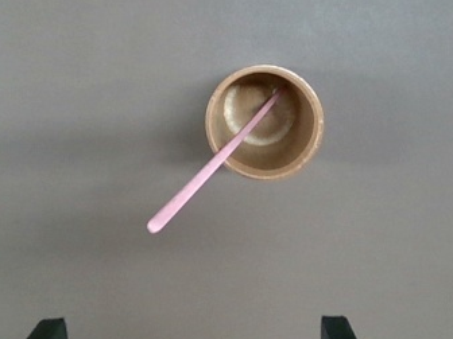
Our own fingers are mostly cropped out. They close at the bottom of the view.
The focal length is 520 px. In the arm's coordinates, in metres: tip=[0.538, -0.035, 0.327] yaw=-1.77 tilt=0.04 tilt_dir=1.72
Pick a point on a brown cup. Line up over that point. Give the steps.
Brown cup: pixel (281, 145)
Going straight down, the gripper lands at: (227, 162)
Error right in the picture ≈ 0.047 m
Error up in the picture ≈ 0.020 m
Picture right, in the arm's axes = (cos(yaw), sin(yaw)) = (cos(-1.77), sin(-1.77)) = (-0.198, -0.980)
Picture up, in the arm's axes = (-sin(yaw), cos(yaw)) = (0.980, -0.198)
Move = error right × picture right + error up × picture up = 0.047 × (-0.198, -0.980) + 0.020 × (0.980, -0.198) = (0.010, -0.050) m
Goal = tip + move = (0.538, -0.035) + (0.010, -0.050) = (0.548, -0.085) m
Length of the move = √(0.010² + (-0.050)²) = 0.051 m
Lined up already (within 0.02 m)? 0.051 ≥ 0.02, so no
